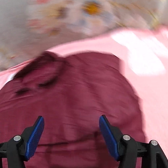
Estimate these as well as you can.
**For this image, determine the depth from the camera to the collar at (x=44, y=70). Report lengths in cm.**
About 33.9 centimetres.

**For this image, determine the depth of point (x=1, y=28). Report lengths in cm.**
About 29.4 centimetres.

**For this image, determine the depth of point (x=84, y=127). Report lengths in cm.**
About 16.1 centimetres.

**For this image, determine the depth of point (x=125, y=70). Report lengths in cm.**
About 24.6 centimetres.

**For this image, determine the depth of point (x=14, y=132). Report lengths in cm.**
About 18.6 centimetres.

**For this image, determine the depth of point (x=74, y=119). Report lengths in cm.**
About 17.6 centimetres.

